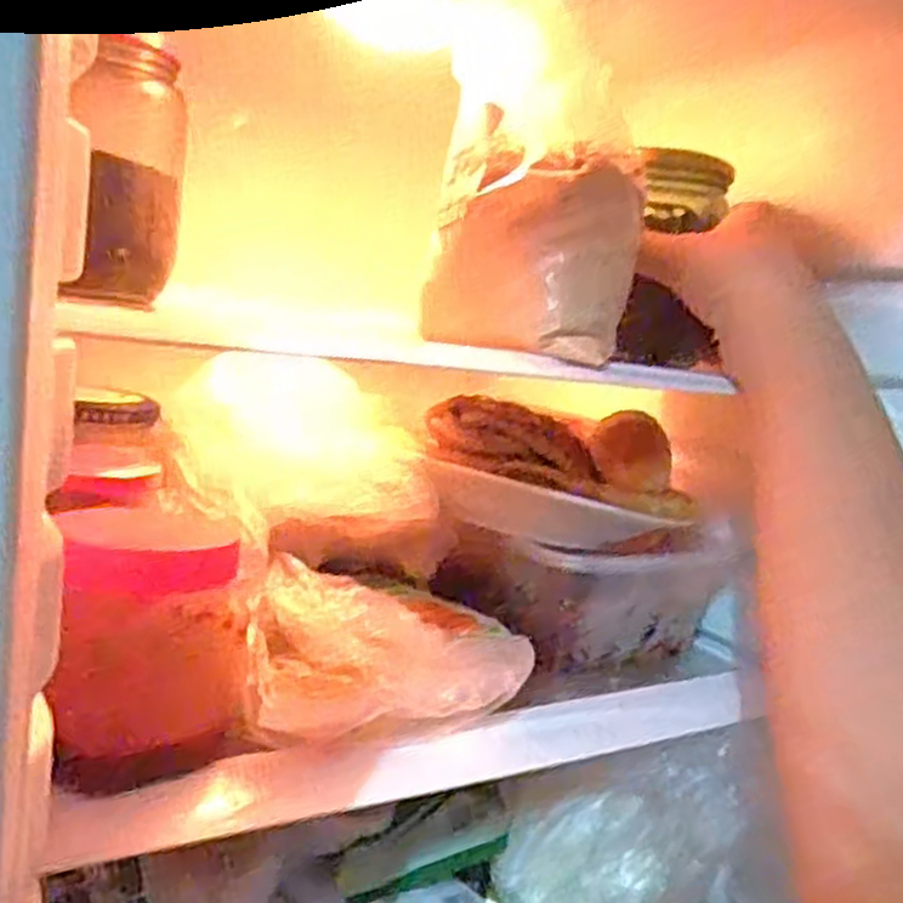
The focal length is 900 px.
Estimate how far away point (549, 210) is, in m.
0.38
